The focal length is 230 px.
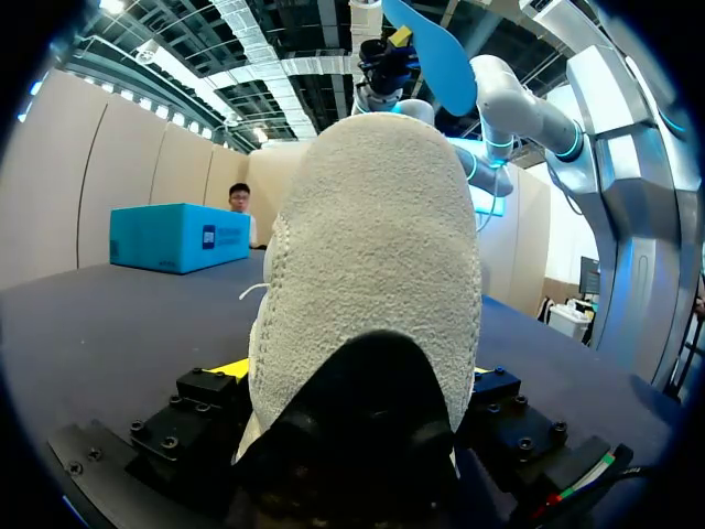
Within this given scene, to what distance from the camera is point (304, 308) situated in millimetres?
66

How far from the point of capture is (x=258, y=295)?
1.053ft

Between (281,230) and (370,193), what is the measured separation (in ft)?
0.105

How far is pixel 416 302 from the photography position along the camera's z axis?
0.212 ft

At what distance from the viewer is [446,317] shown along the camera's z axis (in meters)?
0.064

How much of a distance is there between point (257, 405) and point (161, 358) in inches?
4.82

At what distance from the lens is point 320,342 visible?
0.063 m

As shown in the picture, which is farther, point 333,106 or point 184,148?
point 333,106

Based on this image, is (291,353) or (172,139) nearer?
(291,353)

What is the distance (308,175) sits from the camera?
7.6 centimetres

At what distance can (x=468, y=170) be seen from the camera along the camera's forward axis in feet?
1.887

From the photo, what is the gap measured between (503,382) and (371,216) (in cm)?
8.4

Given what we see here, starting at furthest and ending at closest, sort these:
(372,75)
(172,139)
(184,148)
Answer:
1. (184,148)
2. (172,139)
3. (372,75)

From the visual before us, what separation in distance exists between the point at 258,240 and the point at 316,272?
2.645 meters

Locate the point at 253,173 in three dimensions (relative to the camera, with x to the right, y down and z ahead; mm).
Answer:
(-1160, -1164, 2472)

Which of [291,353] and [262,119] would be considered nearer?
[291,353]

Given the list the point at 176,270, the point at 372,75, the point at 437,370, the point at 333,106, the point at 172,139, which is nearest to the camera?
the point at 437,370

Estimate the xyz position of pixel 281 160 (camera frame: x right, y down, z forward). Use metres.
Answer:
(-0.796, -1.273, 2.411)

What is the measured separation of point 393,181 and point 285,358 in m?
0.066

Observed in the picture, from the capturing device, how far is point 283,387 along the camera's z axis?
2.48 inches

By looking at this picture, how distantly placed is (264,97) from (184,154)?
316.0 centimetres

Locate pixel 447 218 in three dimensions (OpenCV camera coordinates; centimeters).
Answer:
(3.2, -1.7, 7.1)

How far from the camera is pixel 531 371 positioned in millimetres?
145
